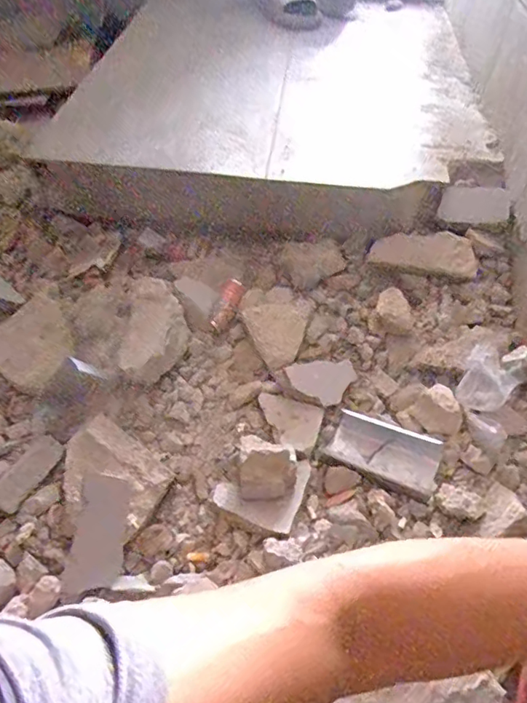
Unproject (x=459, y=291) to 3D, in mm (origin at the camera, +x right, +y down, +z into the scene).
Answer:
(308, -94, 812)

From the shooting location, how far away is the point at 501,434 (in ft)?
2.194

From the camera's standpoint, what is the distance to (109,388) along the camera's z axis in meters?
0.718

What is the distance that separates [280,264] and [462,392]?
34.7cm

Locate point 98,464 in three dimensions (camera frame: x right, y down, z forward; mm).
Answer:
(-206, 141, 647)

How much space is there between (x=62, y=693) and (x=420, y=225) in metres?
0.824

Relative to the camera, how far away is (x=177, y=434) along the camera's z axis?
2.323 ft

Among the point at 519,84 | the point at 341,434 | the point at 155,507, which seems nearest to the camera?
the point at 155,507

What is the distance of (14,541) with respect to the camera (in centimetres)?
60.8

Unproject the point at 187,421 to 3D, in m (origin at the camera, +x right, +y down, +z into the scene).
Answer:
(-0.106, 0.098, 0.723)

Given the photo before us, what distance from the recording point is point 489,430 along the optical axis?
26.50 inches

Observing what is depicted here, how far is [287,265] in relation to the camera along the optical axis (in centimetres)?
85.4

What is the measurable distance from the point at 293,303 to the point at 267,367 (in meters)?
0.124

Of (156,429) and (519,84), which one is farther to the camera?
(519,84)

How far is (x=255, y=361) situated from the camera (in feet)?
2.529

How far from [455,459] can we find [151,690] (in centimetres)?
57.0

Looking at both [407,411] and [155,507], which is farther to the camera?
[407,411]

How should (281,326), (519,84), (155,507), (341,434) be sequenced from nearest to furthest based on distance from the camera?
(155,507) < (341,434) < (281,326) < (519,84)

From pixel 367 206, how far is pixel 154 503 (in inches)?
22.47

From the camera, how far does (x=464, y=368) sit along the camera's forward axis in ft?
2.362

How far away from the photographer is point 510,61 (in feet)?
2.923

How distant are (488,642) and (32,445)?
575 millimetres

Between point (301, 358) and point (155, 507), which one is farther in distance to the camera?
point (301, 358)
